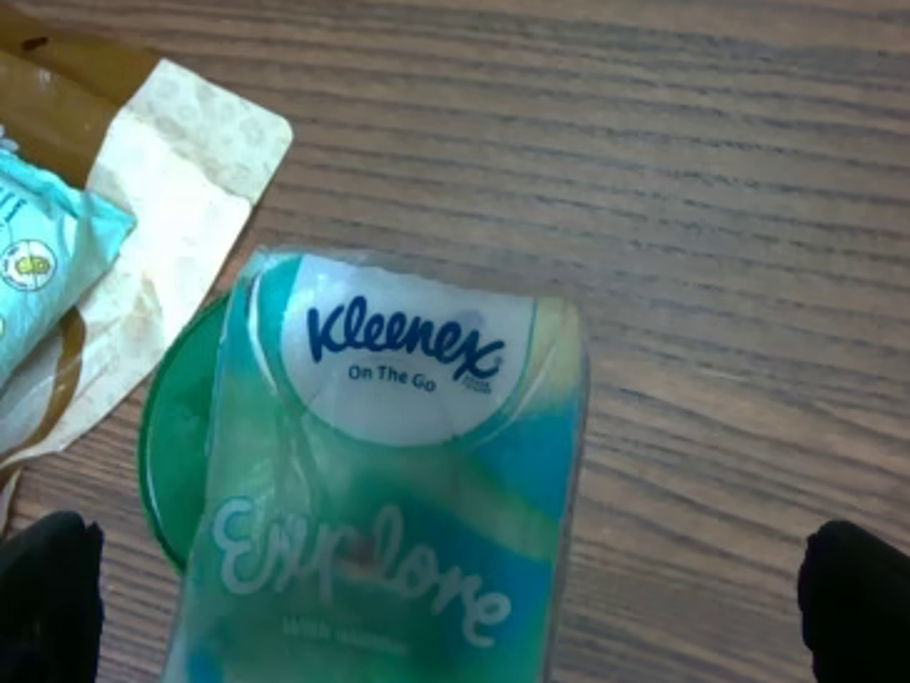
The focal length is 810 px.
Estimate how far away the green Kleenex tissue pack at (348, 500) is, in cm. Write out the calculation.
Real size ≈ 5.1 cm
Endpoints: (206, 476), (567, 538)
Apparent size = √((567 − 206)² + (538 − 476)²) = 366 px
Depth = focal length × real size ÷ apparent size = 810 × 5.1 ÷ 366 = 11.3 cm
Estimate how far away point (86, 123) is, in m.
0.220
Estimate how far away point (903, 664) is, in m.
0.074
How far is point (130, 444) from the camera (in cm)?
22.2
